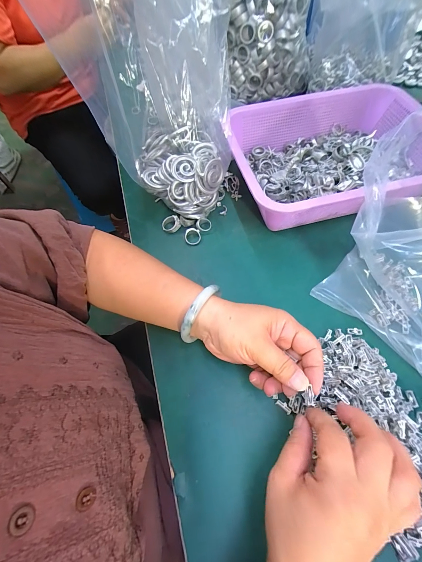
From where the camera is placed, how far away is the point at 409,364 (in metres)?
0.279

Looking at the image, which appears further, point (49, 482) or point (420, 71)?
point (420, 71)

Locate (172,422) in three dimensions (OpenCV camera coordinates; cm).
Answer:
(-4.1, 15.0, 26.3)

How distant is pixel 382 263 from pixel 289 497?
0.953 feet

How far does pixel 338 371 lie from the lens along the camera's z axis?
26.3cm

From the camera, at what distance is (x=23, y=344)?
18.2 centimetres

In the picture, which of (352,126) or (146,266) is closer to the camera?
(146,266)

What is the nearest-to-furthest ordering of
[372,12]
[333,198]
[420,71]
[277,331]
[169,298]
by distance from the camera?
[277,331] < [169,298] < [333,198] < [372,12] < [420,71]

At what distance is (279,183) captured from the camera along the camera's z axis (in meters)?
0.370

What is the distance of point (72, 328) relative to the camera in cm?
23.9

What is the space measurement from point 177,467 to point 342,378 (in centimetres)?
19.0

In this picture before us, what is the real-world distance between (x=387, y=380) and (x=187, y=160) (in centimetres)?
35.8

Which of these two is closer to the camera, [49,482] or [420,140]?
[49,482]

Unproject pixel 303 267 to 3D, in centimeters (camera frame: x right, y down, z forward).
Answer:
(12.7, -1.9, 34.0)

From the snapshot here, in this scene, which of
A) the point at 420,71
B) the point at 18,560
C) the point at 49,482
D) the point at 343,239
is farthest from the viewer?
the point at 420,71

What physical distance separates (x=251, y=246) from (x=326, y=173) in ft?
0.522

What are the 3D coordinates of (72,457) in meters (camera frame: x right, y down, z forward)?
(-0.096, 0.123, 0.172)

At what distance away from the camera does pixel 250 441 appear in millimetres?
254

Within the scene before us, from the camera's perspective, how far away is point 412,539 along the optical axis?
209 mm

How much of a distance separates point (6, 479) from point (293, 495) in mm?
180

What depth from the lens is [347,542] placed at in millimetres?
148

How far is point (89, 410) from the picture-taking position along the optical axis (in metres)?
0.197

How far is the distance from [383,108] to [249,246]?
0.341m
